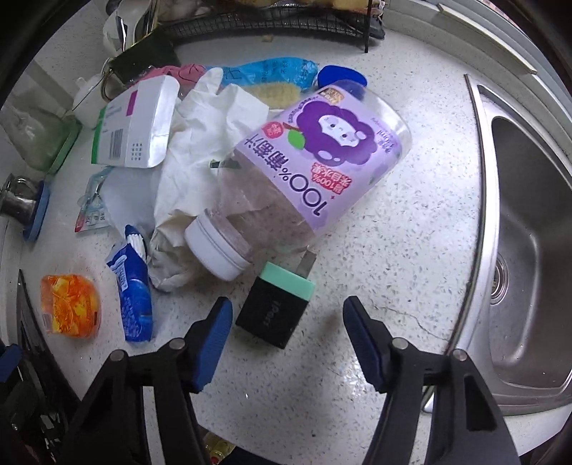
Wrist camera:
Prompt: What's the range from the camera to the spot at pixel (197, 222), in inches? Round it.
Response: roughly 4in

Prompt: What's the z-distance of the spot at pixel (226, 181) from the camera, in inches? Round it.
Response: roughly 4in

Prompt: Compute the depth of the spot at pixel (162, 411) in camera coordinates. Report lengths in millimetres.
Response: roughly 41mm

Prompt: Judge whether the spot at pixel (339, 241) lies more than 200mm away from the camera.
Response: nope

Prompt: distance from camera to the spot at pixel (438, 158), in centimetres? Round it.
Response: roughly 14cm

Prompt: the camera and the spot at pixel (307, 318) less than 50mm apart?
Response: nope

